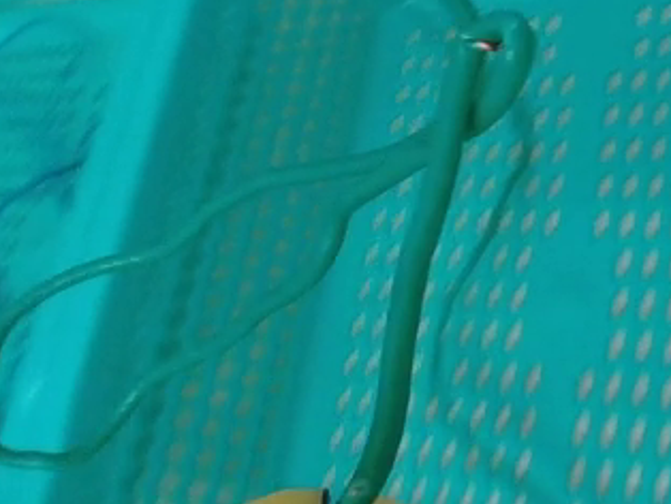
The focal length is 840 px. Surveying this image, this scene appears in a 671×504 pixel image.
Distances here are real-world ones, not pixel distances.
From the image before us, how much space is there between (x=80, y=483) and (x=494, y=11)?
0.251 m

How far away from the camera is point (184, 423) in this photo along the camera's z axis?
285 millimetres

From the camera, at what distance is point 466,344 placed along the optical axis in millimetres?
311

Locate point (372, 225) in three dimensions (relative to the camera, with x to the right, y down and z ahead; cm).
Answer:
(1.5, -1.1, 34.6)

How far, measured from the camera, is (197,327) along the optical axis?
0.957ft

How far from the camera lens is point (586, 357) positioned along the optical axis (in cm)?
29.1

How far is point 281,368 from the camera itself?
0.321 metres

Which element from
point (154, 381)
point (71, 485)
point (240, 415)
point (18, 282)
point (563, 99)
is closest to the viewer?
point (71, 485)

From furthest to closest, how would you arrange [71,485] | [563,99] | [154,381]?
[563,99] > [154,381] > [71,485]

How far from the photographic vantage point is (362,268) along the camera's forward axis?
341 mm

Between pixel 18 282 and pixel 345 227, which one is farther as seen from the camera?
pixel 18 282

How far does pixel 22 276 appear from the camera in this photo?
1.379 feet

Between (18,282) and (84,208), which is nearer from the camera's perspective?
(84,208)

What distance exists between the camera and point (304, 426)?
323 millimetres

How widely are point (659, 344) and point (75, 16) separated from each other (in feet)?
1.188

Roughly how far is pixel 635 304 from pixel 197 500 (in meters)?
0.165

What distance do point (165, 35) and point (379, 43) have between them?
0.114 metres

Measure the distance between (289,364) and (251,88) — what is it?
0.106 meters

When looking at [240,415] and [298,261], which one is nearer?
[240,415]

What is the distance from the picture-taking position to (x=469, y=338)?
312 mm

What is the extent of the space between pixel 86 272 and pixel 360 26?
0.175 metres

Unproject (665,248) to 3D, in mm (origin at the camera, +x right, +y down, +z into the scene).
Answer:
(115, -1, 293)

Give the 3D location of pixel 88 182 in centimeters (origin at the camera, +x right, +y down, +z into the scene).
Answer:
(-8.3, -2.3, 28.0)
